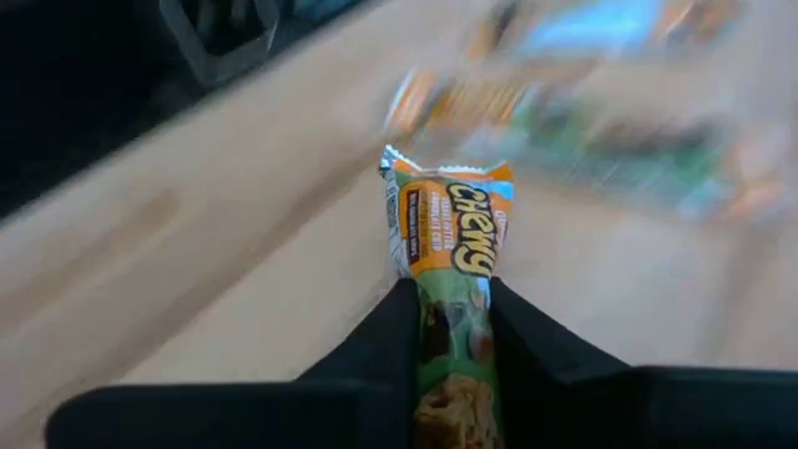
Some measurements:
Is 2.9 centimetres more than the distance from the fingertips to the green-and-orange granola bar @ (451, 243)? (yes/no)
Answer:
yes
